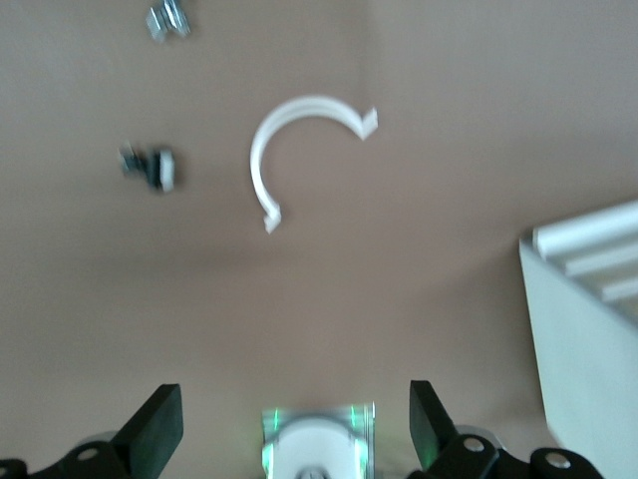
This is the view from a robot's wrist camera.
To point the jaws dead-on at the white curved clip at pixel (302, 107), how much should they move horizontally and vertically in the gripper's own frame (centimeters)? 1.4 cm to the left, 20.2 cm up
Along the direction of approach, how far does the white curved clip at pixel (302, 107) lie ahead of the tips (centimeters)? 32.7 cm
